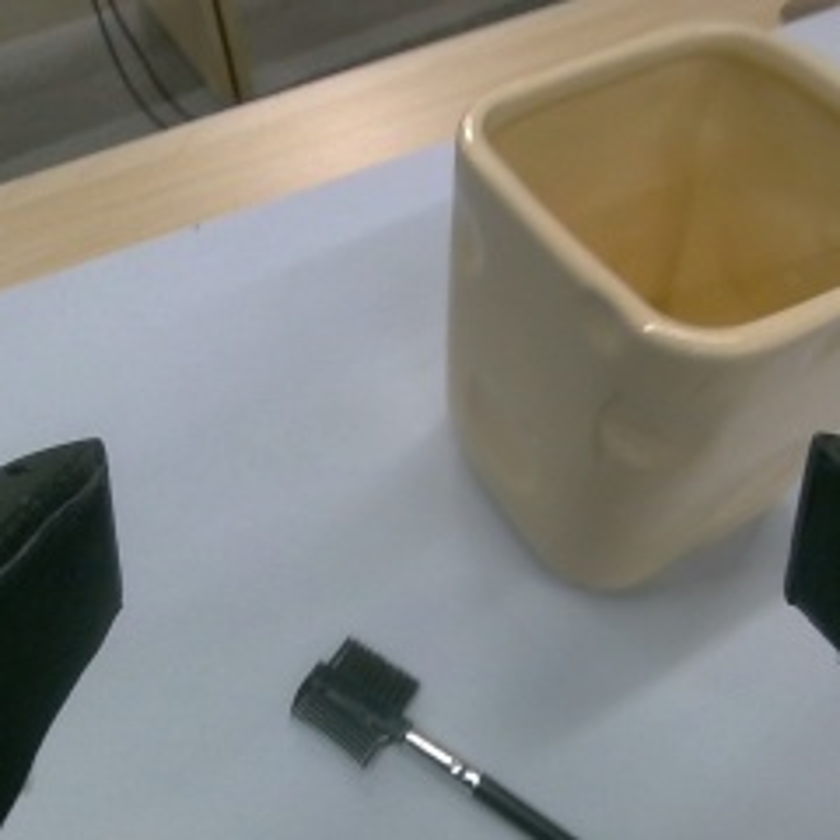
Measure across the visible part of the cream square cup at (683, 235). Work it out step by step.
Actual size: about 12.5 cm
Opposite edges: (483, 481), (824, 63)
Apparent size = sqrt((824 - 483)^2 + (481 - 63)^2) = 539 px
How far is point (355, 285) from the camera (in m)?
0.279
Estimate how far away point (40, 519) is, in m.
0.078
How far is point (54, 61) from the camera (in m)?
1.381
